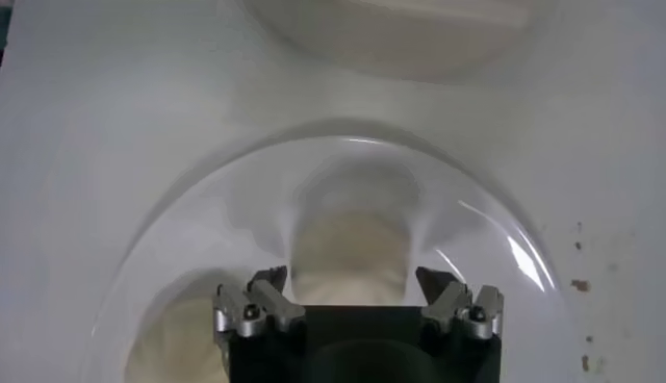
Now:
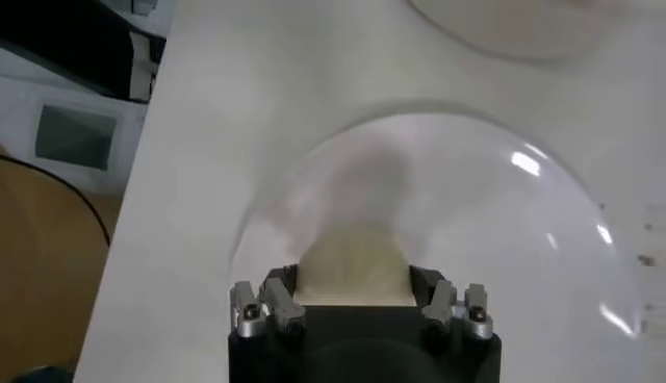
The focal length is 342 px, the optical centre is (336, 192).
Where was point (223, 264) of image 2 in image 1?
[85, 368]
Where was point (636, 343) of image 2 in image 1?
out of view
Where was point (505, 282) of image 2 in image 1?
hidden
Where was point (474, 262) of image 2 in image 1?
hidden
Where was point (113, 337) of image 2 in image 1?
out of view
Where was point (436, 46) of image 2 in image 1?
[315, 72]
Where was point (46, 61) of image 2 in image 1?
out of view
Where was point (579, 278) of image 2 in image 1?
[506, 320]
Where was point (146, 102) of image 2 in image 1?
hidden
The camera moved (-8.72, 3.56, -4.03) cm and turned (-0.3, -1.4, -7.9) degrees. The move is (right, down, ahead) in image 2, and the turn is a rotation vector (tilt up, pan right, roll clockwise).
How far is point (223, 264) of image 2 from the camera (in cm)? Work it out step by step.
In image 1: (85, 368)
Lens distortion: small
With the camera's turn undone = (85, 368) rotated by (0.3, 1.4, 7.9) degrees = (77, 328)
Disparity in x = 77 - 223 = -146 px
Pixels from centre = 77 - 336 = -259 px
Depth = (focal length * move right - pixels from centre * move ahead) / disparity = (342 * (-8.72) - (-259) * (-4.03)) / (-146) = (-2982.24 - 1043.77) / (-146) = -4026.01 / (-146) = 27.6 cm
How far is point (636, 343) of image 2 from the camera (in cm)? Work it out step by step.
In image 1: out of view, so can't triangulate
Estimated depth: about 27.9 cm
